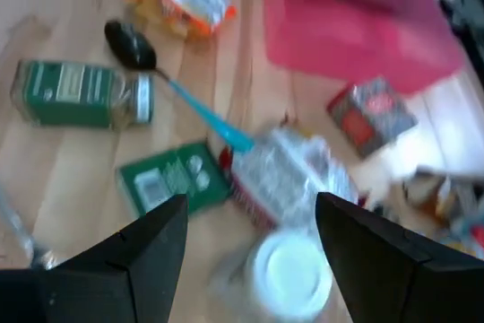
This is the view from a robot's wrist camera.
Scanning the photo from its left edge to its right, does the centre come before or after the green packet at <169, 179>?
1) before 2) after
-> 2
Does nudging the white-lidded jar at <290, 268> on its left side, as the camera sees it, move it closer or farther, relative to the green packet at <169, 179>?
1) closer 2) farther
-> 2
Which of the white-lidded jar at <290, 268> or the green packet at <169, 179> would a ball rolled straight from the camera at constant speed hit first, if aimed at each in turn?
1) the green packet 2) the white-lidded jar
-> 2
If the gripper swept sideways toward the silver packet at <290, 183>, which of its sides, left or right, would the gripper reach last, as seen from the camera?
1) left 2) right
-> 2
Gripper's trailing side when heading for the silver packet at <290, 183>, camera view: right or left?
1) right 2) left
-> 2
